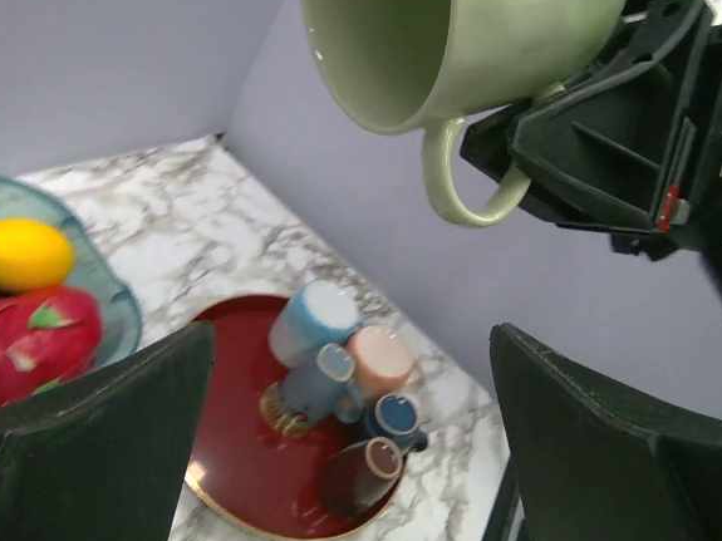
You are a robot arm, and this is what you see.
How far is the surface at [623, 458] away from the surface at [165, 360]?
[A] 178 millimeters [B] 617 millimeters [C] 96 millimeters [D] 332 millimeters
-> C
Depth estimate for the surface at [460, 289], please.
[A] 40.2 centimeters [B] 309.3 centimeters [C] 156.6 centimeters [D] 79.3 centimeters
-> D
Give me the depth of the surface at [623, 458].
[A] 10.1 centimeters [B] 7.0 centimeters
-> B
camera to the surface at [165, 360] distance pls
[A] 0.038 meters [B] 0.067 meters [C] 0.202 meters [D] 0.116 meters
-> D
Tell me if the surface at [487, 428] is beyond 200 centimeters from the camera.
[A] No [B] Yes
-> A
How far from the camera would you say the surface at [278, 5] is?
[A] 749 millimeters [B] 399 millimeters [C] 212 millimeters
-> A
